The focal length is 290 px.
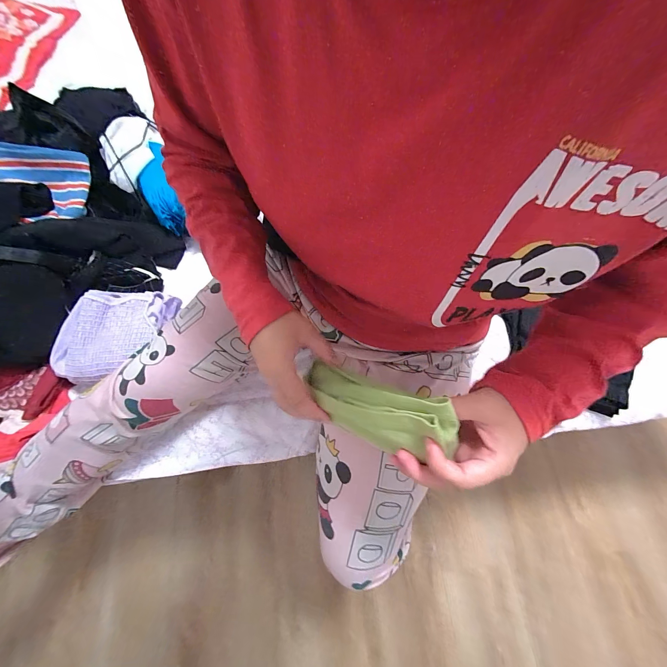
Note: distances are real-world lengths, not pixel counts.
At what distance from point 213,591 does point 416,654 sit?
500 millimetres

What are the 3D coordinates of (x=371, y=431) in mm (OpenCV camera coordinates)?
(34, 88, 257)

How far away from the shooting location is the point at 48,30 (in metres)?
0.930

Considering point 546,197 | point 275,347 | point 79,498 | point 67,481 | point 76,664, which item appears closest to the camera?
point 546,197

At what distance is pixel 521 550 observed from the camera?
741 millimetres

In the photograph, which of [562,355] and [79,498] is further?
[79,498]

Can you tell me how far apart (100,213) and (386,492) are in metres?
0.743

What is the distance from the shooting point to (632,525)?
75.5 centimetres

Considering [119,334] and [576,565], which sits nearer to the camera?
[119,334]

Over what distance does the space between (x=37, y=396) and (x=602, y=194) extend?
28.90 inches

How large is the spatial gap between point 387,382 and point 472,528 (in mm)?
643

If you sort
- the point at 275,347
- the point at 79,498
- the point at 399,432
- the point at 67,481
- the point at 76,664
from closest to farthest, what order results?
1. the point at 399,432
2. the point at 275,347
3. the point at 67,481
4. the point at 79,498
5. the point at 76,664

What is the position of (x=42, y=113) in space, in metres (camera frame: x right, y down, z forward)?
(-0.552, -0.417, 0.547)

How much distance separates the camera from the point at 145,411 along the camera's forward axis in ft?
1.250

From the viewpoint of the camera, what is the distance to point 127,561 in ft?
2.388

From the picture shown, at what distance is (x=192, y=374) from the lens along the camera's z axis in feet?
1.297

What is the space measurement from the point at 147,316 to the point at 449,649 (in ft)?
3.224

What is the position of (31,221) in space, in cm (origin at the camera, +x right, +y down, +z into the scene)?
(-54.2, -20.1, 51.8)

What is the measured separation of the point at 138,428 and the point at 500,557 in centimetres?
89.1

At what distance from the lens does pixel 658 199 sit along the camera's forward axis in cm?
15.1

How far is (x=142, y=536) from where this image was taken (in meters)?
0.751

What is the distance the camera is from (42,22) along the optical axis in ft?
3.011

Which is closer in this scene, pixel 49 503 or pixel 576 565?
pixel 49 503
